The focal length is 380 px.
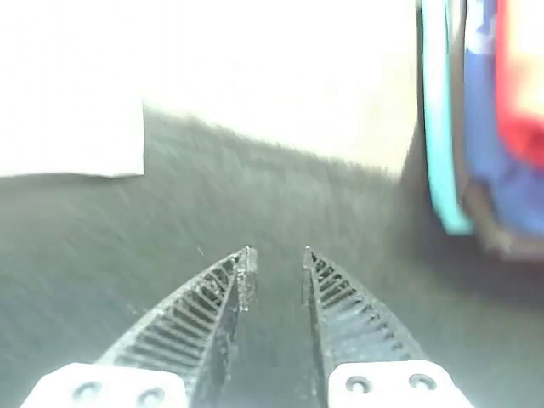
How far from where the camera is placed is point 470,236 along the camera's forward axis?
0.691 ft

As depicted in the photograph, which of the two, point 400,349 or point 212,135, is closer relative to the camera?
point 400,349

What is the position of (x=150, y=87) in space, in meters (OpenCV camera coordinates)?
(-0.062, -0.058, 0.205)

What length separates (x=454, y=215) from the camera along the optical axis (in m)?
0.19

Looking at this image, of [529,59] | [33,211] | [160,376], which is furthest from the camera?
[33,211]

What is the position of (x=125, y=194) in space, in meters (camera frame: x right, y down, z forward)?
(-0.073, -0.002, 0.199)

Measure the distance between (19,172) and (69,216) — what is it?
0.03 meters

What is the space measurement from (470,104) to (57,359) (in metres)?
0.23

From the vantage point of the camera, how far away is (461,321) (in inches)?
8.08

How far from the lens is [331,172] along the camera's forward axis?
209 mm

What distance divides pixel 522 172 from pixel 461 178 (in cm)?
3.9

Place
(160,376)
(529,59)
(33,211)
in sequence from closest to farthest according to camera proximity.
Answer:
1. (160,376)
2. (529,59)
3. (33,211)

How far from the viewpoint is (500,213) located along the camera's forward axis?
160mm

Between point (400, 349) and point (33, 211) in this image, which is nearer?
point (400, 349)

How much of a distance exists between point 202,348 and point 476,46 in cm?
17.6

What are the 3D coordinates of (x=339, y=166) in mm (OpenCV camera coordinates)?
(39, -17, 209)

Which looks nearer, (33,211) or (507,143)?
(507,143)

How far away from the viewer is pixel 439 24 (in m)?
0.20

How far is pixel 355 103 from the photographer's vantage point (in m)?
0.21

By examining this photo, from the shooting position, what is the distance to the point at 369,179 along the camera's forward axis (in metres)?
0.21

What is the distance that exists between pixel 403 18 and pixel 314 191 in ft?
0.37

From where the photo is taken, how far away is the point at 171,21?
208 millimetres

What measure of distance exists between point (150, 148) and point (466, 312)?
0.19m
